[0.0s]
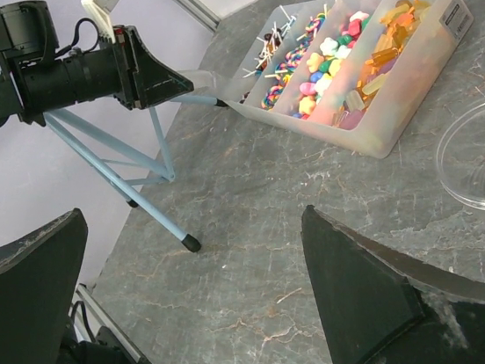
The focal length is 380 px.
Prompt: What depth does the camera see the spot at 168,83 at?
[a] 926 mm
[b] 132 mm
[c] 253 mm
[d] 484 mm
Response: d

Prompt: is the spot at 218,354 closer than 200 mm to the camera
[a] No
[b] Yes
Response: a

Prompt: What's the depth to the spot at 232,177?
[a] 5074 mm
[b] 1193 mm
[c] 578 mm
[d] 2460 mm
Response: c

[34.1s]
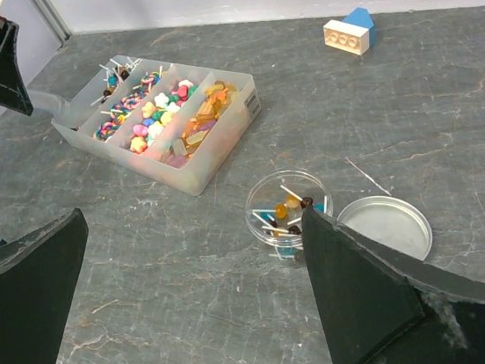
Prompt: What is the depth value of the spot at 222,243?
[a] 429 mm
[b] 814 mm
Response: a

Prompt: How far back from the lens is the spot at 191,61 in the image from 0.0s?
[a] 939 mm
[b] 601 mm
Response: a

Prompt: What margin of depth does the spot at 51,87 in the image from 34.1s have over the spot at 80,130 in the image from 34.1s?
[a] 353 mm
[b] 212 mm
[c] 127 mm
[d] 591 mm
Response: b

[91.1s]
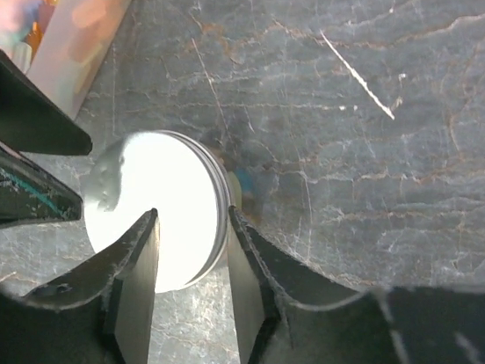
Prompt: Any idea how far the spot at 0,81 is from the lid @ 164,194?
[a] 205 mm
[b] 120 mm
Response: b

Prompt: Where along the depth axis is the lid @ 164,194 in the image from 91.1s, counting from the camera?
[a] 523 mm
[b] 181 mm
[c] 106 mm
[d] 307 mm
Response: b

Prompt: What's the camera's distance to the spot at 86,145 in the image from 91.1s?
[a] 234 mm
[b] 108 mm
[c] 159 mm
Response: a

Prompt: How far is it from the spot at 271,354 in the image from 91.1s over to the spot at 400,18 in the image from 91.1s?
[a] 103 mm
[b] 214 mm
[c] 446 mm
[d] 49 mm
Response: b

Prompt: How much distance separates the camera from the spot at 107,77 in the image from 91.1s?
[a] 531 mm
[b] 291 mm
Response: b

